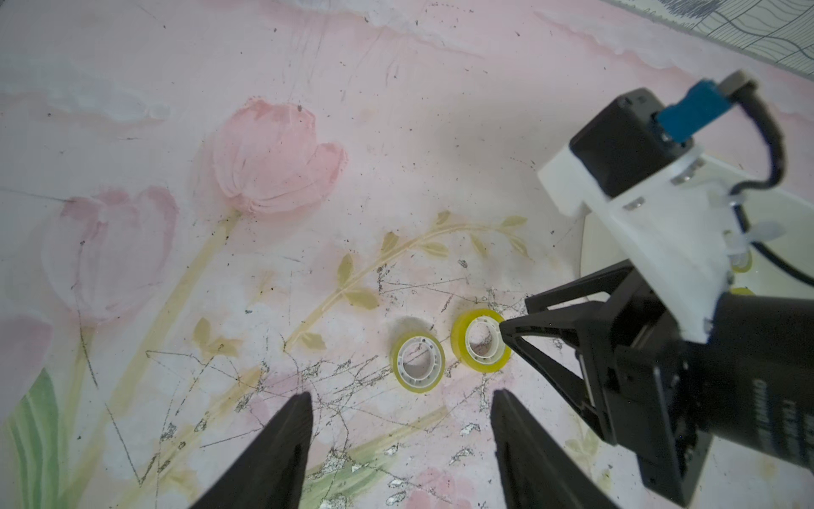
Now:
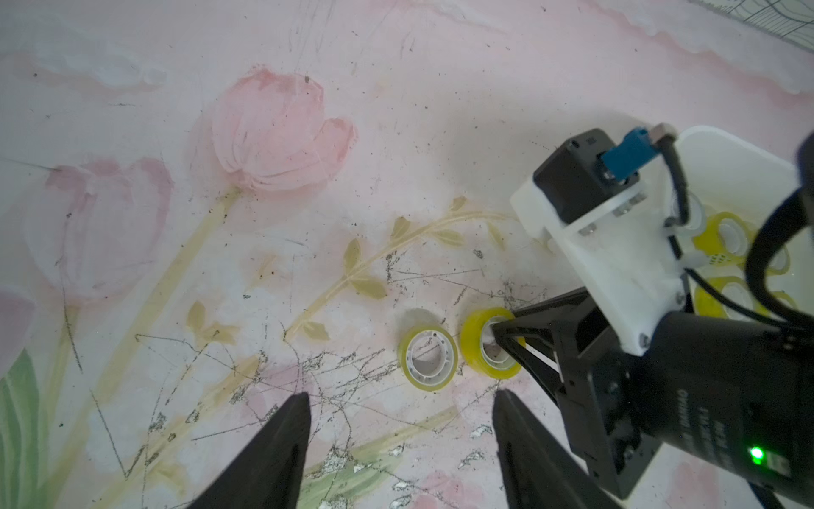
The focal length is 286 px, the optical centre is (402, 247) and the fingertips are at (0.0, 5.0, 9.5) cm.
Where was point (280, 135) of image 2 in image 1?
[276, 161]
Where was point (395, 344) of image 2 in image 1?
[387, 351]
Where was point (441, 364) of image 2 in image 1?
[431, 368]
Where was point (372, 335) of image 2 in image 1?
[366, 343]
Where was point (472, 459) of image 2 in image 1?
[462, 455]
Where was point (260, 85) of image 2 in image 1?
[256, 115]
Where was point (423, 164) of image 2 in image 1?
[409, 182]
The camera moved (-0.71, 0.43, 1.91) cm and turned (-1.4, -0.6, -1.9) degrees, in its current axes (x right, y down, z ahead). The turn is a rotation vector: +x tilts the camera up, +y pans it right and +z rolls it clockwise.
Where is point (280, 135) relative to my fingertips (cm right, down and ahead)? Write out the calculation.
Match in image 1: (276, 161)
Lens distortion: small, but non-square pixels can throw off triangulation
Estimated depth: about 23.6 cm
Right of the camera: about -10.1 cm
Down from the camera: about -8.7 cm
Offset = (right, down, depth) - fingertips = (-10.1, -8.7, 23.6) - (0.0, 5.0, 9.5) = (-10.1, -13.7, 14.1) cm
Between the fingers? no
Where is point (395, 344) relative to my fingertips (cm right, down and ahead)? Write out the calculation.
Match in image 1: (387, 351)
Lens distortion: small
Corrected for the turn = (387, 351) rotated by (1.4, 0.6, 1.9) degrees = (387, 343)
Shift in x = 387 - 395 = -8 px, too small to triangulate
Estimated depth: about 21.9 cm
Right of the camera: about -0.5 cm
Down from the camera: about 6.9 cm
Offset = (right, down, depth) - fingertips = (-0.5, 6.9, 21.9) - (0.0, 5.0, 9.5) = (-0.5, 1.9, 12.4) cm
Between the fingers? no
